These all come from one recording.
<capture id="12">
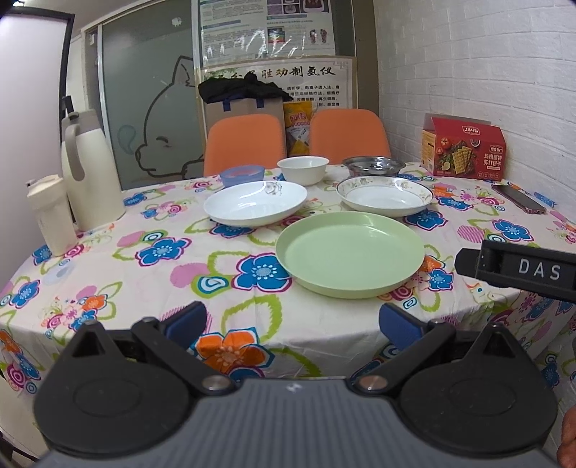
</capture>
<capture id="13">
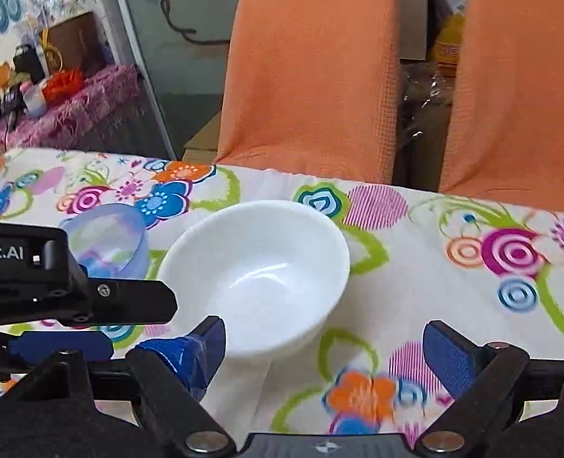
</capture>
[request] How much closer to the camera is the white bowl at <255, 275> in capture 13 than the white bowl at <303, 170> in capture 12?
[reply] 262 millimetres
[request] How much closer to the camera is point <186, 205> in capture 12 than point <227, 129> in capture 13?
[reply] 332 millimetres
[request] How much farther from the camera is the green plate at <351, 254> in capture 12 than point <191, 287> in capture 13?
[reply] 76 millimetres
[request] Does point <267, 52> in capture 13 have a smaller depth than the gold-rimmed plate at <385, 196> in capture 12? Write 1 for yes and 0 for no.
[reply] 0
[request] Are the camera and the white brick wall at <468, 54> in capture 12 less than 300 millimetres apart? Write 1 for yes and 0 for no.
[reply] 0
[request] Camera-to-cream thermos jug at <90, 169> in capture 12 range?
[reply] Approximately 416 millimetres
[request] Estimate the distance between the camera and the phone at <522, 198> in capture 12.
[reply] Approximately 458 millimetres
